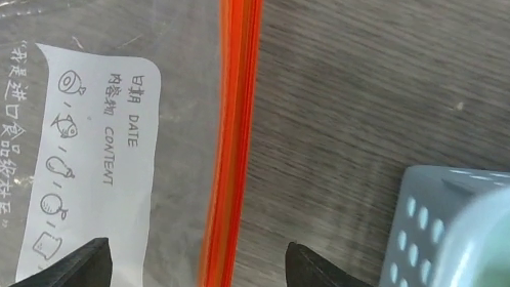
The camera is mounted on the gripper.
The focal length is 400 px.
Question: If an object at the centre and the printed white label at pixel x=92, y=186 were listed from left to right, would the printed white label at pixel x=92, y=186 be listed after or before the centre object?
Answer: Before

Question: If the photo were rotated 180 degrees, which side would the bag at pixel x=53, y=88 end up on, right or left?
Answer: Right

